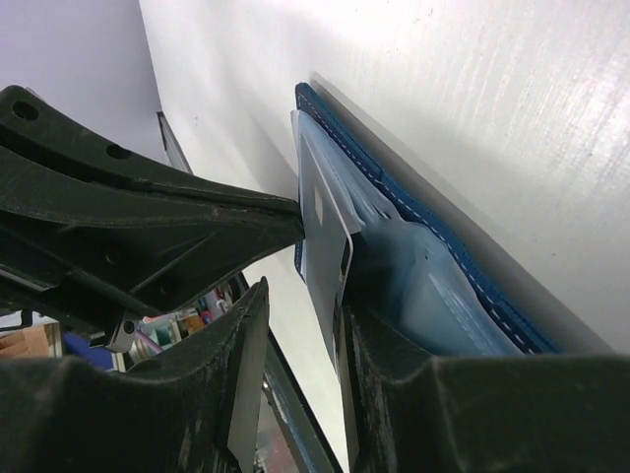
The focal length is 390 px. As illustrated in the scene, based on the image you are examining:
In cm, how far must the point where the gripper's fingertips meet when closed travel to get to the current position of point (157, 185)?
7.1

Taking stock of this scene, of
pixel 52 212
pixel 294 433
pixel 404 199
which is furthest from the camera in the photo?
pixel 294 433

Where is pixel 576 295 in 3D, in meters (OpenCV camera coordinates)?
(0.049, 0.011, 0.072)

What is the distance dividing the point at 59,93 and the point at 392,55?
0.63 metres

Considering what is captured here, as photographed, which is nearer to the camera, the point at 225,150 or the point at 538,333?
the point at 538,333

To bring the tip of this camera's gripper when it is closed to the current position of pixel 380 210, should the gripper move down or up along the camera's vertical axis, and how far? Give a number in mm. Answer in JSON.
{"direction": "up", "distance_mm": 28}

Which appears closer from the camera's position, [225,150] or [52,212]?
[52,212]

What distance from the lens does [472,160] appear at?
3.35 inches

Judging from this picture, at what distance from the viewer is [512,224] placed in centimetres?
8.0

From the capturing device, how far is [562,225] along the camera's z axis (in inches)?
2.78

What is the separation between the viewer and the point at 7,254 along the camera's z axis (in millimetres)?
135

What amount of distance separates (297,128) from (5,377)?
0.12m

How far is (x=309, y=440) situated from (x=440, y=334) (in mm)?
273

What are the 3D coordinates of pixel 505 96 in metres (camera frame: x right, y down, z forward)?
(0.036, -0.027, 0.074)

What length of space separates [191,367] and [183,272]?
114 mm

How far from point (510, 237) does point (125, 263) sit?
0.492 ft

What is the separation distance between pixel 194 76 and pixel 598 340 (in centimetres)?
33.1

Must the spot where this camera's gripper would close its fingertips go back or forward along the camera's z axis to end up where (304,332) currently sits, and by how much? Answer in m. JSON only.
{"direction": "forward", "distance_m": 0.092}

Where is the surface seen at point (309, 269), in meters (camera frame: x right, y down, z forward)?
(-0.004, 0.013, 0.169)

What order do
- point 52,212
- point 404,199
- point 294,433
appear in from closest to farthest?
1. point 404,199
2. point 52,212
3. point 294,433

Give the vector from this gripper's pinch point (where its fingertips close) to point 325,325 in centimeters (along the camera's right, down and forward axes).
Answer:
(0.9, 1.8, 1.9)

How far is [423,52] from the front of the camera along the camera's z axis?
89 millimetres

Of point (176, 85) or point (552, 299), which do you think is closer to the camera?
point (552, 299)

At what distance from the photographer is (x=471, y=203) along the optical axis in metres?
0.09

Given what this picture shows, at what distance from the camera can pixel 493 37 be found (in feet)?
0.24

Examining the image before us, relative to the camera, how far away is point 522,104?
0.233ft

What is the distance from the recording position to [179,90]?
1.318ft
